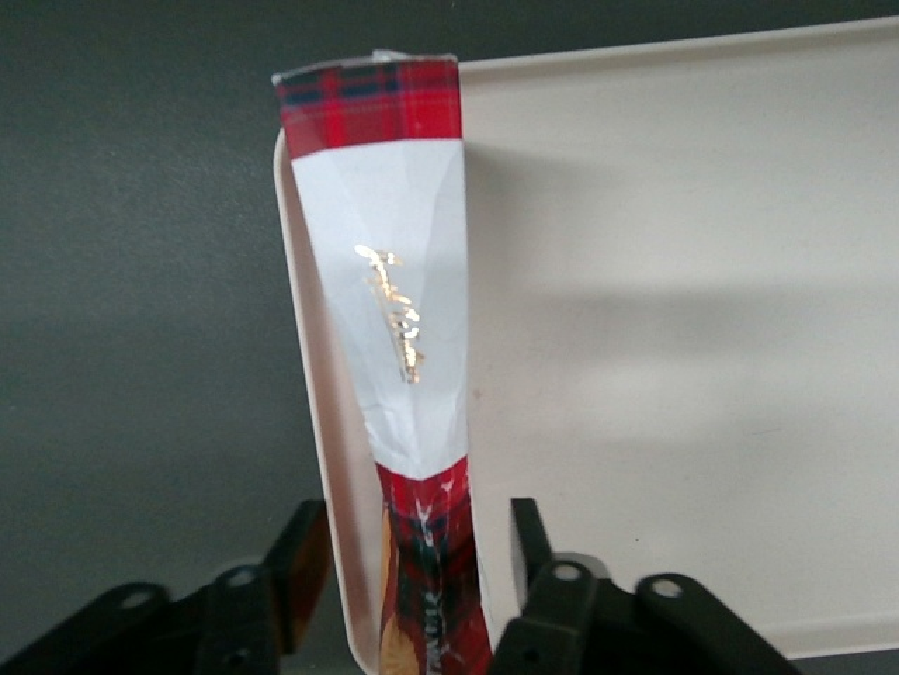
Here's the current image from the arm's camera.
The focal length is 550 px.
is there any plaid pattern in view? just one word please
yes

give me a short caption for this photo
a plaid and white package on a pale tray, with a black gripper close by.

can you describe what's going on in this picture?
a long package with red plaid ends, a white middle and shiny gold lettering lies along the left side of a cream tray. the tray sits on a dark surface, and two black gripper fingers reach in from the bottom of the view.

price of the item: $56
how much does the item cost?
the item costs $56.

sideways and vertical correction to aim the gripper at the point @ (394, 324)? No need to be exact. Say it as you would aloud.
zero centimetres to the left, six centimetres up

